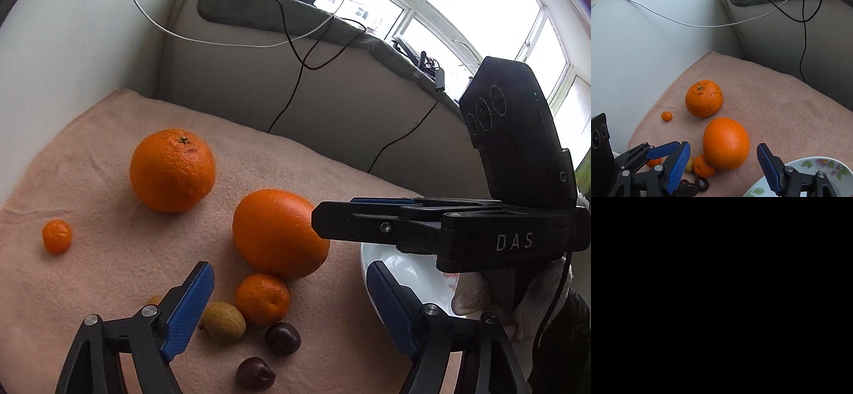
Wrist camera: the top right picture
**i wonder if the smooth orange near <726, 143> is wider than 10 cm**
Nope.

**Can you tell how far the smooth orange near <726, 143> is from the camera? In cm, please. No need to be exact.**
14 cm.

